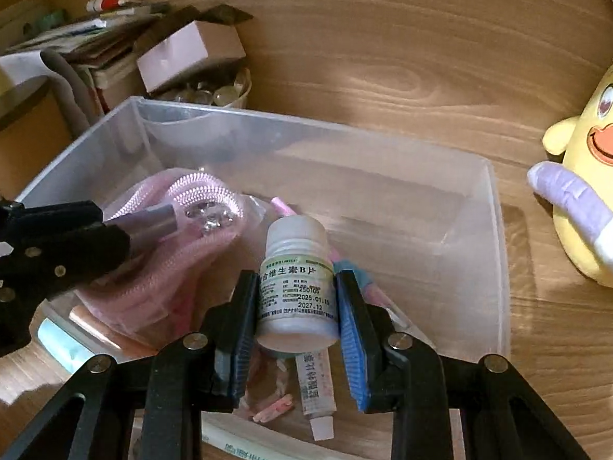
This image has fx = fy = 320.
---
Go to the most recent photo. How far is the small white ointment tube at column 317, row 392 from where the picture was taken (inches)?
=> 5.2 inches
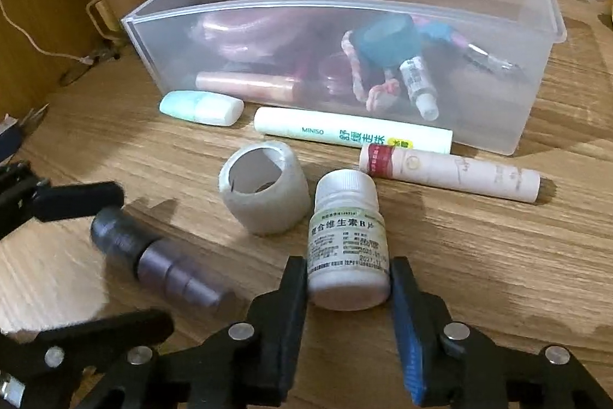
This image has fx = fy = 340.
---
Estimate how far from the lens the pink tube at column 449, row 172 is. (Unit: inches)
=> 5.6 inches
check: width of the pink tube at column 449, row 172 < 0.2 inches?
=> nope
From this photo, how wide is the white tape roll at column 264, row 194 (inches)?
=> 1.4 inches
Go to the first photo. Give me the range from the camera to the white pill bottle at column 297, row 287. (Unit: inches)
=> 4.2 inches
